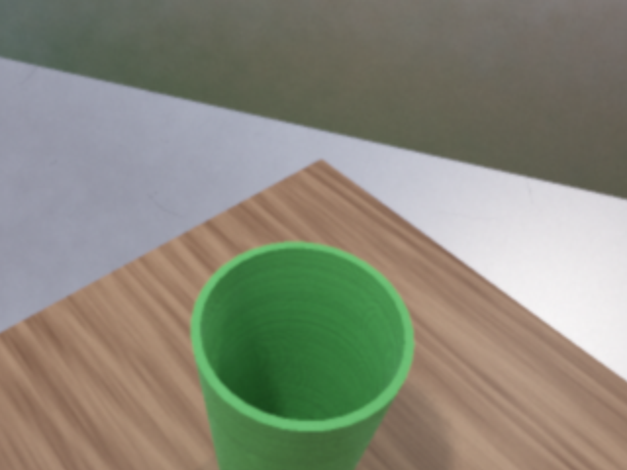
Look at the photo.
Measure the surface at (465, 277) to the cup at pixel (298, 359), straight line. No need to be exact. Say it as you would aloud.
six inches
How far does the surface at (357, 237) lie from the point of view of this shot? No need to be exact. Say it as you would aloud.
sixteen inches
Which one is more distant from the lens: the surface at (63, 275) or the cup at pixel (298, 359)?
the surface at (63, 275)
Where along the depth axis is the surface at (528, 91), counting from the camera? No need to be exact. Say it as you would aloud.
twenty-seven inches
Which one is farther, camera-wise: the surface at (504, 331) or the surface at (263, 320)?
the surface at (504, 331)
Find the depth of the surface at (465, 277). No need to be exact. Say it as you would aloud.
sixteen inches
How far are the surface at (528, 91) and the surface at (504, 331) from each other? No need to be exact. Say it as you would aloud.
sixteen inches
